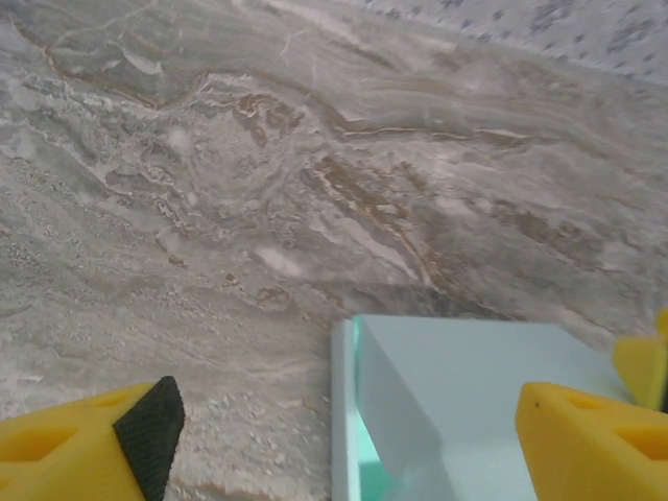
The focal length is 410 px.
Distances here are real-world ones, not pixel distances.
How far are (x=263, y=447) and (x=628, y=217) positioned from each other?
0.40m

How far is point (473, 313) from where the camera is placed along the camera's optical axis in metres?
0.31

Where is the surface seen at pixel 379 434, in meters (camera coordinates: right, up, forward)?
(0.019, -0.087, 0.192)

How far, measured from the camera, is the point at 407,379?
17.9 cm

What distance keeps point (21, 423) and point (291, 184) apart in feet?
0.80

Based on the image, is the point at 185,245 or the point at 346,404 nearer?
the point at 346,404

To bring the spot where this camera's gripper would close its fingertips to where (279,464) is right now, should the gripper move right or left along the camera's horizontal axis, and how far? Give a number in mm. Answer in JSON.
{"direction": "left", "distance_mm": 35}

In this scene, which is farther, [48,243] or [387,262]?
[387,262]

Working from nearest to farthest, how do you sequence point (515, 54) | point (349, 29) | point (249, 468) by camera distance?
point (249, 468), point (349, 29), point (515, 54)

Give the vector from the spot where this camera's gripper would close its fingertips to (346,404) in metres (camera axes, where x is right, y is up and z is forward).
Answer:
(0.002, -0.048, 0.128)

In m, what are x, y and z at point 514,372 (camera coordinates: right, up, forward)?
(0.086, -0.060, 0.201)

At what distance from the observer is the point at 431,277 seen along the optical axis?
307 mm

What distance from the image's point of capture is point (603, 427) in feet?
0.22

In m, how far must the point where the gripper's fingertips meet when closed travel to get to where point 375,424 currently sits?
0.12

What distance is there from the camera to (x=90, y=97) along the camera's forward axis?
27.6cm

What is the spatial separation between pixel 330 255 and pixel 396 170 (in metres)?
0.10

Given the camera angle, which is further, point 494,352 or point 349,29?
point 349,29

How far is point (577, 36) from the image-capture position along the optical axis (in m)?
0.48

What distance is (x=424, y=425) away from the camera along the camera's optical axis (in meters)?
0.16

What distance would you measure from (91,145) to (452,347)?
0.26 m

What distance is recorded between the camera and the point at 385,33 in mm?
397

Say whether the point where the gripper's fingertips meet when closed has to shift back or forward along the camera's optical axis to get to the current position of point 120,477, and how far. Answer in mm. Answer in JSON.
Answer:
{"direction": "back", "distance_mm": 21}

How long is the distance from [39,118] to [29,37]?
6.8cm

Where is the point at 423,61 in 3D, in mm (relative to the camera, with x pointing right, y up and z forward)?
(82, 186, 399)

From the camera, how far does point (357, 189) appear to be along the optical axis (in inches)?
12.45

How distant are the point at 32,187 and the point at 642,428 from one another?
0.987 ft

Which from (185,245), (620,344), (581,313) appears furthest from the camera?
(581,313)
